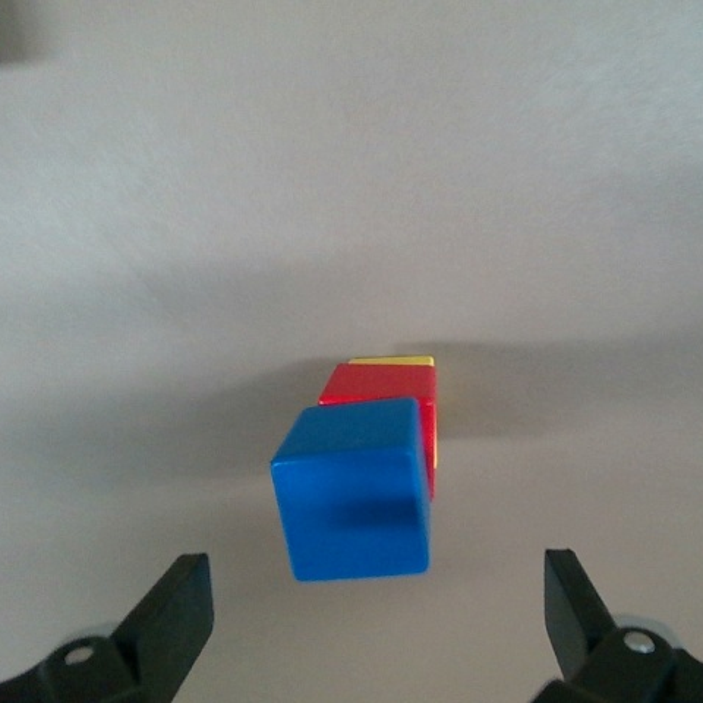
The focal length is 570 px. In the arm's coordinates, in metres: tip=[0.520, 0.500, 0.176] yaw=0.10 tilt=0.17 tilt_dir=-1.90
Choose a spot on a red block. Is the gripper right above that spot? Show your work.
Red block: pixel (355, 381)
Spot straight below the gripper: (387, 511)
Gap right in the image ~ -0.022 m
Gap up in the image ~ 0.021 m
Image right, in the arm's axes = (cos(yaw), sin(yaw)) = (cos(0.10), sin(0.10)) = (0.995, 0.100)
Image up, in the arm's axes = (-sin(yaw), cos(yaw)) = (-0.100, 0.995)
Move = gap right * image right + gap up * image up = -0.022 * (0.995, 0.100) + 0.021 * (-0.100, 0.995) = (-0.024, 0.019) m
New position = tip + move = (0.520, 0.500) + (-0.024, 0.019) = (0.496, 0.519) m
Length of the move = sqrt((-0.024)**2 + 0.019**2) = 0.031 m
Lined up (within 0.02 m)? 0.031 >= 0.02, so no
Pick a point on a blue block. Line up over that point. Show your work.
Blue block: pixel (347, 467)
Spot straight below the gripper: (387, 511)
Gap right in the image ~ -0.012 m
Gap up in the image ~ 0.016 m
Image right, in the arm's axes = (cos(yaw), sin(yaw)) = (cos(0.10), sin(0.10)) = (0.995, 0.100)
Image up, in the arm's axes = (-sin(yaw), cos(yaw)) = (-0.100, 0.995)
Move = gap right * image right + gap up * image up = -0.012 * (0.995, 0.100) + 0.016 * (-0.100, 0.995) = (-0.014, 0.015) m
New position = tip + move = (0.520, 0.500) + (-0.014, 0.015) = (0.506, 0.515) m
Length of the move = sqrt((-0.014)**2 + 0.015**2) = 0.021 m
Lined up already (within 0.02 m)? 0.021 >= 0.02, so no
